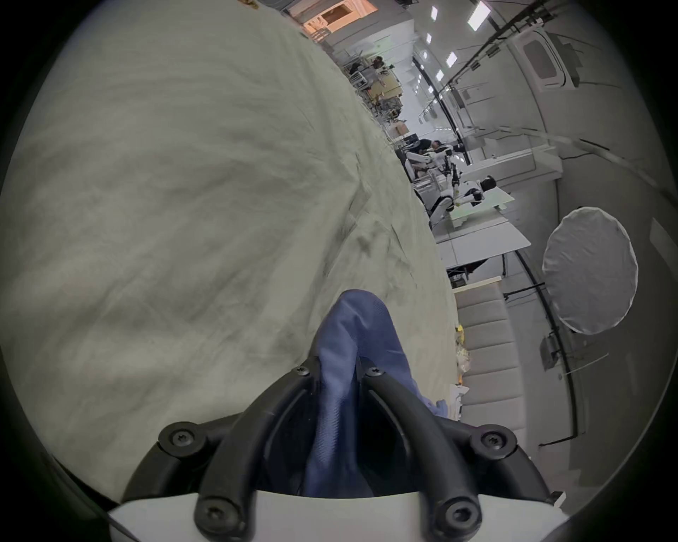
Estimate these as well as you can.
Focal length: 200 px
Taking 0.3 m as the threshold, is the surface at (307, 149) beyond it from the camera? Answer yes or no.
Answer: No.
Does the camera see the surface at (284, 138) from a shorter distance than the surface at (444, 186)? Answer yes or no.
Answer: Yes.
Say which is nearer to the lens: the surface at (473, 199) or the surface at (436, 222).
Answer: The surface at (473, 199).
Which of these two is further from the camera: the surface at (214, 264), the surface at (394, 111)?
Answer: The surface at (394, 111).
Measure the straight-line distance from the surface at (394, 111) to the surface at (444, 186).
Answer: Roughly 4.48 m.
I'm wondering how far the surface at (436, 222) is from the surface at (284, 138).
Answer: Roughly 3.21 m.
